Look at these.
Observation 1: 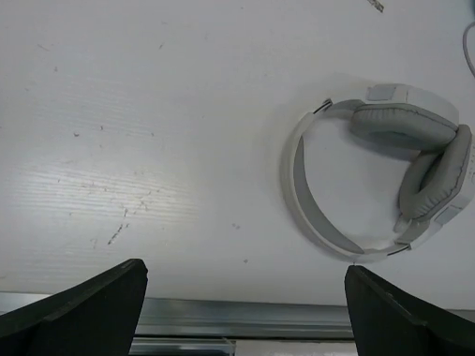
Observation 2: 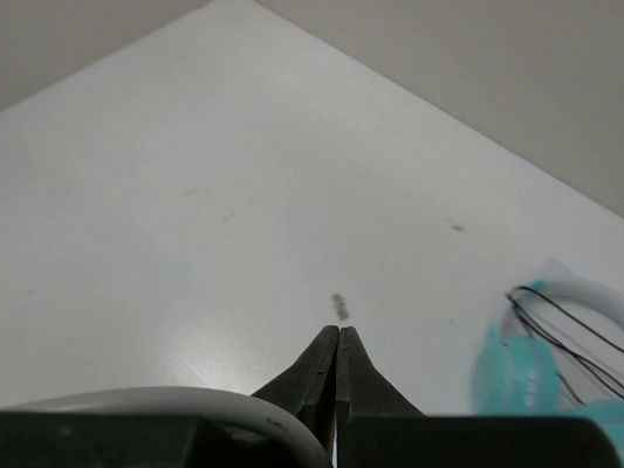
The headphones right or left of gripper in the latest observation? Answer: Right
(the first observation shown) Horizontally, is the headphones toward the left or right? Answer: Right
